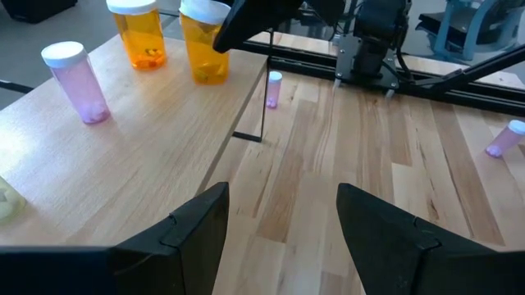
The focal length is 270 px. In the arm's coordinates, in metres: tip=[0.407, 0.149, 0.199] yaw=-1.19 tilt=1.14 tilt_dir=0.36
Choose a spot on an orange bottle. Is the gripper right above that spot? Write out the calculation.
Orange bottle: pixel (141, 37)
Spot straight below the gripper: below the image
Offset right in the image ~ -0.132 m
Offset up in the image ~ 0.196 m
Image right, in the arm's axes = (cos(yaw), sin(yaw)) = (cos(-1.19), sin(-1.19)) = (0.372, -0.928)
Image up, in the arm's axes = (-sin(yaw), cos(yaw)) = (0.928, 0.372)
Move = offset right * image right + offset up * image up = -0.132 * (0.372, -0.928) + 0.196 * (0.928, 0.372) = (0.133, 0.195) m
Target = tip + move = (0.407, 0.149) + (0.133, 0.195) = (0.540, 0.344) m
Length of the move = sqrt(0.133**2 + 0.195**2) = 0.236 m
Lined up (within 0.02 m)? 0.236 >= 0.02, so no
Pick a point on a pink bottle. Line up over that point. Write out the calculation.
Pink bottle: pixel (78, 82)
Spot straight below the gripper: below the image
Offset right in the image ~ -0.151 m
Offset up in the image ~ 0.111 m
Image right, in the arm's axes = (cos(yaw), sin(yaw)) = (cos(-1.19), sin(-1.19)) = (0.372, -0.928)
Image up, in the arm's axes = (-sin(yaw), cos(yaw)) = (0.928, 0.372)
Move = offset right * image right + offset up * image up = -0.151 * (0.372, -0.928) + 0.111 * (0.928, 0.372) = (0.047, 0.181) m
Target = tip + move = (0.407, 0.149) + (0.047, 0.181) = (0.454, 0.330) m
Length of the move = sqrt(0.047**2 + 0.181**2) = 0.187 m
Lined up before the move (within 0.02 m)? 0.187 >= 0.02, so no
